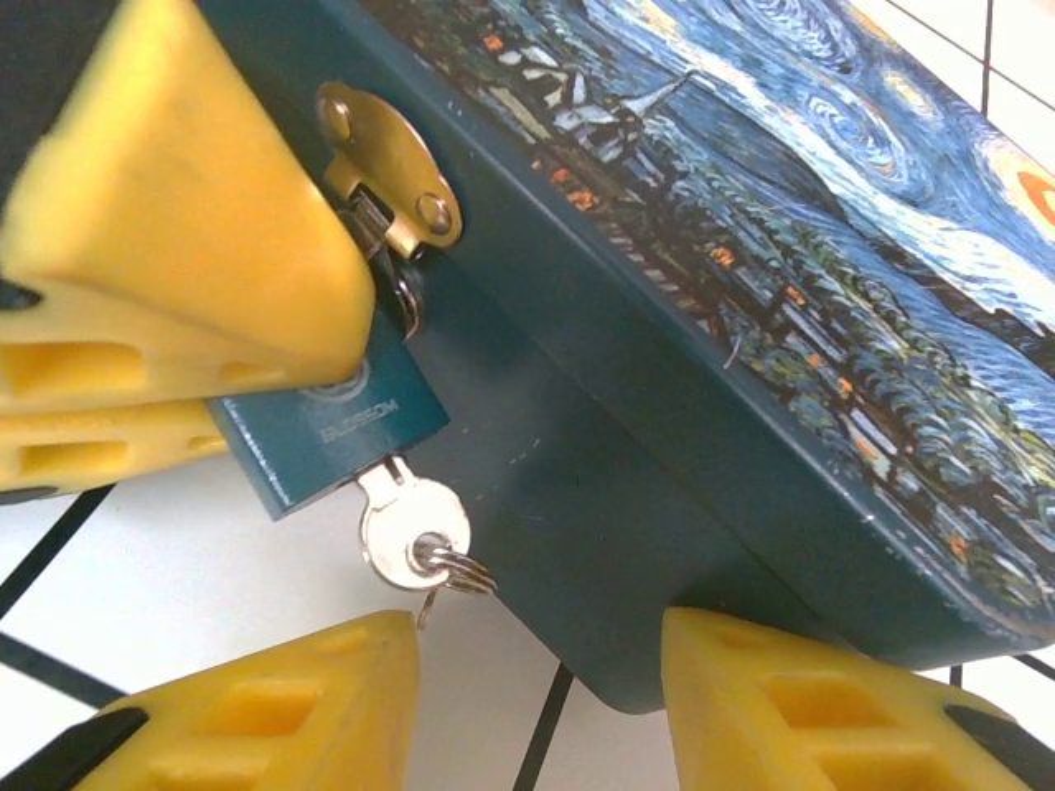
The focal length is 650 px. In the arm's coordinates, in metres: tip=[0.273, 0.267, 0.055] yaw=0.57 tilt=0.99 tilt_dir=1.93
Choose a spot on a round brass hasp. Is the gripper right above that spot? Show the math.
Round brass hasp: pixel (388, 157)
Spot straight below the gripper: (473, 673)
Error right in the image ≈ -0.030 m
Error up in the image ≈ 0.046 m
Image right, in the arm's axes = (cos(yaw), sin(yaw)) = (cos(0.57), sin(0.57)) = (0.842, 0.540)
Image up, in the arm's axes = (-sin(yaw), cos(yaw)) = (-0.540, 0.842)
Move = error right × image right + error up × image up = -0.030 × (0.842, 0.540) + 0.046 × (-0.540, 0.842) = (-0.050, 0.023) m
Target = tip + move = (0.273, 0.267) + (-0.050, 0.023) = (0.223, 0.290) m
Distance to move = √((-0.050)² + 0.023²) = 0.055 m
Lined up (within 0.02 m)? 0.055 ≥ 0.02, so no
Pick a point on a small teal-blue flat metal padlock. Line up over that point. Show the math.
Small teal-blue flat metal padlock: pixel (338, 432)
Spot straight below the gripper: (473, 673)
Error right in the image ≈ -0.032 m
Error up in the image ≈ 0.019 m
Image right, in the arm's axes = (cos(yaw), sin(yaw)) = (cos(0.57), sin(0.57)) = (0.842, 0.540)
Image up, in the arm's axes = (-sin(yaw), cos(yaw)) = (-0.540, 0.842)
Move = error right × image right + error up × image up = -0.032 × (0.842, 0.540) + 0.019 × (-0.540, 0.842) = (-0.037, -0.001) m
Target = tip + move = (0.273, 0.267) + (-0.037, -0.001) = (0.236, 0.266) m
Distance to move = √((-0.037)² + (-0.001)²) = 0.037 m
Lined up already (within 0.02 m)? 0.037 ≥ 0.02, so no
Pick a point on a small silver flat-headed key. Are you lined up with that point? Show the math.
Small silver flat-headed key: pixel (409, 531)
Spot straight below the gripper: (473, 673)
Error right in the image ≈ -0.022 m
Error up in the image ≈ 0.010 m
Image right, in the arm's axes = (cos(yaw), sin(yaw)) = (cos(0.57), sin(0.57)) = (0.842, 0.540)
Image up, in the arm's axes = (-sin(yaw), cos(yaw)) = (-0.540, 0.842)
Move = error right × image right + error up × image up = -0.022 × (0.842, 0.540) + 0.010 × (-0.540, 0.842) = (-0.024, -0.003) m
Target = tip + move = (0.273, 0.267) + (-0.024, -0.003) = (0.249, 0.264) m
Distance to move = √((-0.024)² + (-0.003)²) = 0.024 m
Lined up (within 0.02 m)? 0.024 ≥ 0.02, so no
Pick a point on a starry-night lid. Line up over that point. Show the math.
Starry-night lid: pixel (792, 297)
Spot straight below the gripper: (473, 673)
Error right in the image ≈ 0.017 m
Error up in the image ≈ 0.033 m
Image right, in the arm's axes = (cos(yaw), sin(yaw)) = (cos(0.57), sin(0.57)) = (0.842, 0.540)
Image up, in the arm's axes = (-sin(yaw), cos(yaw)) = (-0.540, 0.842)
Move = error right × image right + error up × image up = 0.017 × (0.842, 0.540) + 0.033 × (-0.540, 0.842) = (-0.004, 0.037) m
Target = tip + move = (0.273, 0.267) + (-0.004, 0.037) = (0.269, 0.304) m
Distance to move = √((-0.004)² + 0.037²) = 0.037 m
Lined up already (within 0.02 m)? 0.037 ≥ 0.02, so no
